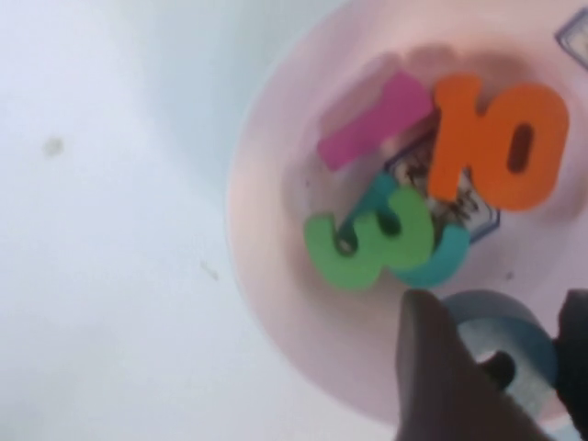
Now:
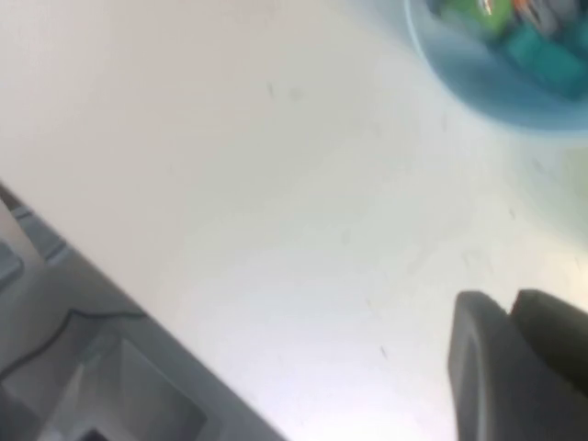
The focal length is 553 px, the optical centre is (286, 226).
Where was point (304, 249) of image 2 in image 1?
out of view
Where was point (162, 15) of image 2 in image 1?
out of view
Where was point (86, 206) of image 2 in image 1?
out of view
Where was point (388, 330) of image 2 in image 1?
out of view
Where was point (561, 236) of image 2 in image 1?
out of view
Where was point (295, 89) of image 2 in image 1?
out of view
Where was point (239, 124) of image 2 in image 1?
out of view
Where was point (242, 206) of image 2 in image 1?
out of view
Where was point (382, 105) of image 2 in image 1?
out of view
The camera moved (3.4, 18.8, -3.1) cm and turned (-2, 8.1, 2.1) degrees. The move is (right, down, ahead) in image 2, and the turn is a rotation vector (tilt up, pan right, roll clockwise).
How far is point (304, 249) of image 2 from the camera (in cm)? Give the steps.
Match in image 1: out of view, so can't triangulate
Depth by eye ~ 27.2 cm
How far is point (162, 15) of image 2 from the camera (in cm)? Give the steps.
Match in image 1: out of view, so can't triangulate
Depth by eye ~ 25.4 cm
